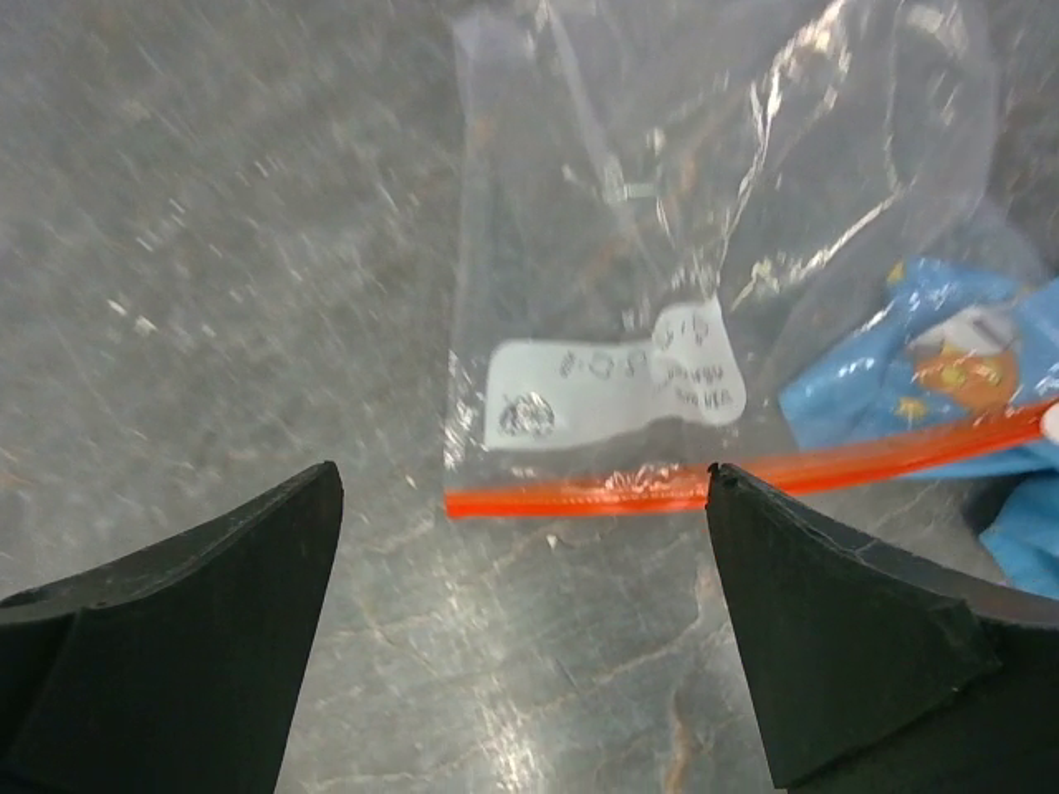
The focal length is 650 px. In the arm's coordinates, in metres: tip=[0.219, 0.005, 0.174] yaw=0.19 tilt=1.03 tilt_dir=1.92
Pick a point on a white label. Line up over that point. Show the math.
White label: pixel (556, 396)
Going straight down, the gripper lands at: (606, 473)
Offset right in the picture ≈ -0.024 m
Offset up in the picture ≈ 0.036 m
Picture right, in the arm's axes = (cos(yaw), sin(yaw)) = (cos(0.19), sin(0.19)) = (0.982, 0.189)
Picture up, in the arm's axes = (-sin(yaw), cos(yaw)) = (-0.189, 0.982)
Move = offset right × picture right + offset up × picture up = -0.024 × (0.982, 0.189) + 0.036 × (-0.189, 0.982) = (-0.030, 0.031) m
New position = tip + move = (0.219, 0.005) + (-0.030, 0.031) = (0.189, 0.036) m
Distance to move = √((-0.030)² + 0.031²) = 0.043 m
Already lined up (within 0.02 m)? 0.043 ≥ 0.02, so no
